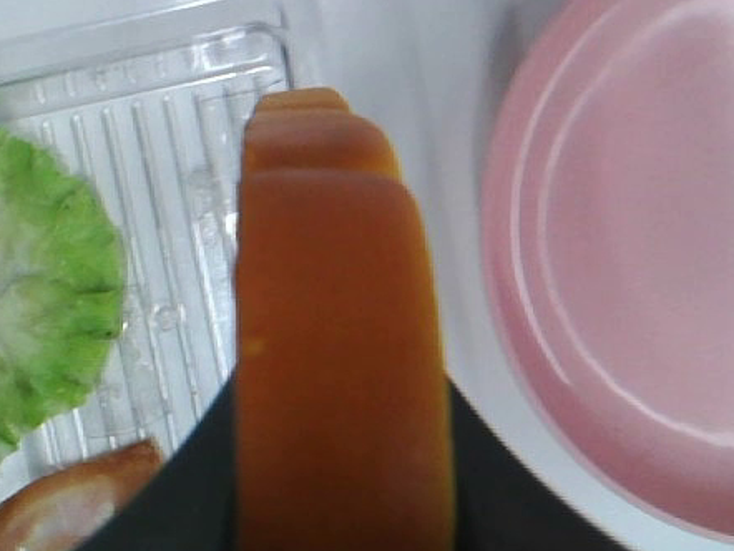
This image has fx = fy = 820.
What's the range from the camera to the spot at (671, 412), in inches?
The spot at (671, 412) sits 11.6 in from the camera.

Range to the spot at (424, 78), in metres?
The z-distance from the camera to the spot at (424, 78) is 0.280 m.

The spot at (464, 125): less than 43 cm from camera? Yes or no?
Yes.

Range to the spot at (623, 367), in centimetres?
Relative to the camera, the spot at (623, 367) sits at a depth of 29.1 cm.

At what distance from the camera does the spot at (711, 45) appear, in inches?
The camera sees the spot at (711, 45) at a depth of 10.7 in.

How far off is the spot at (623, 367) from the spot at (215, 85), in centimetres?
Straight-line distance, the spot at (215, 85) to the spot at (623, 367): 17.2 cm.

